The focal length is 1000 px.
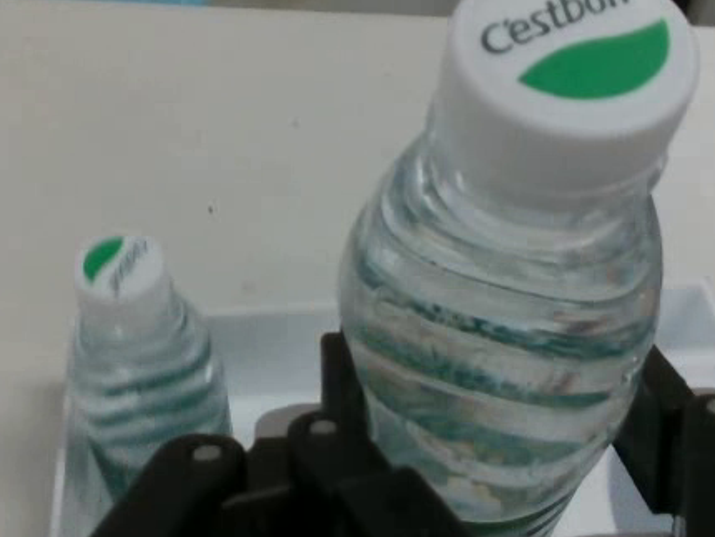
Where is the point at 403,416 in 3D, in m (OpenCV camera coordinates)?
(0.008, 0.025, 0.168)

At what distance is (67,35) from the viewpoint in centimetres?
71.7

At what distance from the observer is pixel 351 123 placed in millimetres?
664

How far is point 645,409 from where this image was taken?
0.551 feet

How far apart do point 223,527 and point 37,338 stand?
44.2cm

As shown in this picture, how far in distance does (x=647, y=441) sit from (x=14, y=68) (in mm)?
620

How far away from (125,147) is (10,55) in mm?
130

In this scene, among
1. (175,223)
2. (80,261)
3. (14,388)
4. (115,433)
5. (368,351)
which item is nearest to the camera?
(368,351)

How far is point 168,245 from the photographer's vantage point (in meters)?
0.592

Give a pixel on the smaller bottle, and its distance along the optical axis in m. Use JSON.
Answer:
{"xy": [133, 369], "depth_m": 0.360}

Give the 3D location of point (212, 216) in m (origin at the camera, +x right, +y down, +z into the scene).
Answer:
(-0.088, -0.031, 0.608)

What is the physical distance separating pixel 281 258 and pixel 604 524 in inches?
9.56

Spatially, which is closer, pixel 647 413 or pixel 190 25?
pixel 647 413

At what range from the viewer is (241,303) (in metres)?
0.566

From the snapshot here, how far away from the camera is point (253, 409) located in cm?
51.5

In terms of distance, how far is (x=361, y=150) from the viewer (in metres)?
0.648

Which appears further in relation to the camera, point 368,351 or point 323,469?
point 368,351

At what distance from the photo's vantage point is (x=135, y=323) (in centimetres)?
34.4

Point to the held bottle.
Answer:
(514, 280)
